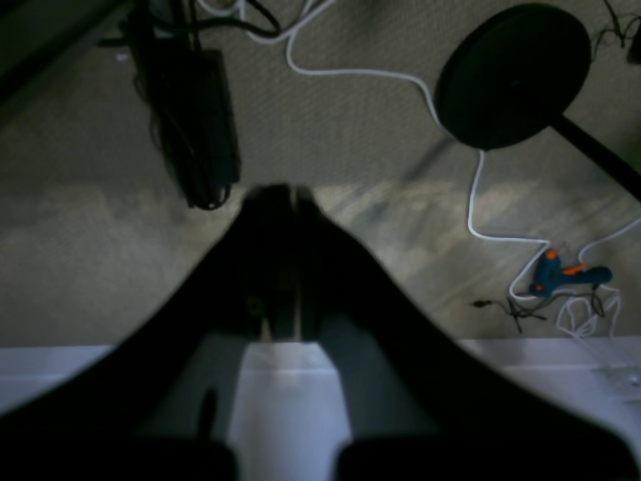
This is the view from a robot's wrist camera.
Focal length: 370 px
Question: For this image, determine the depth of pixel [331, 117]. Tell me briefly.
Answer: 60.6 centimetres, roughly.

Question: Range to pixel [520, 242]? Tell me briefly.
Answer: The depth is 86.1 centimetres.

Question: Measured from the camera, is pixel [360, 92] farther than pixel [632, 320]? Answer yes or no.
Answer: no

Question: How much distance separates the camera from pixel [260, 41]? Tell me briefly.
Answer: The camera is 51.0 centimetres from pixel [260, 41].

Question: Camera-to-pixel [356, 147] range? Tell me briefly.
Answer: It's about 65.0 centimetres away.

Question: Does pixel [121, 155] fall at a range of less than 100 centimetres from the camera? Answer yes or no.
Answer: yes

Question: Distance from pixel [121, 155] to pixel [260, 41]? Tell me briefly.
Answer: Best guess: 28.9 centimetres.

